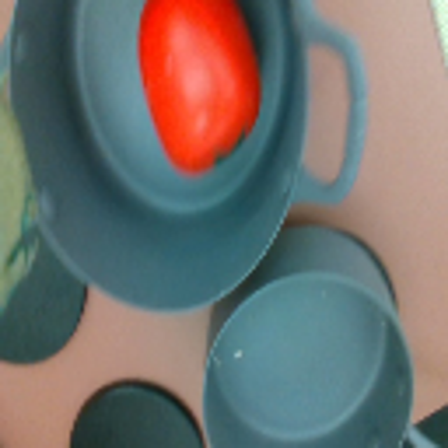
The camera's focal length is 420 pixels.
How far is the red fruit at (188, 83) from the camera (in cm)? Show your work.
Actual span ≈ 5.5 cm
Opposite edges: (149, 92), (255, 70)
Span in the image = √((255 − 149)² + (92 − 70)²) = 108 px
Depth = focal length × actual span ÷ span in the image = 420 × 5.5 ÷ 108 = 21.4 cm
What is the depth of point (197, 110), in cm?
21.6
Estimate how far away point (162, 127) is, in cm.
22.7
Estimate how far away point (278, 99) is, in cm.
24.3
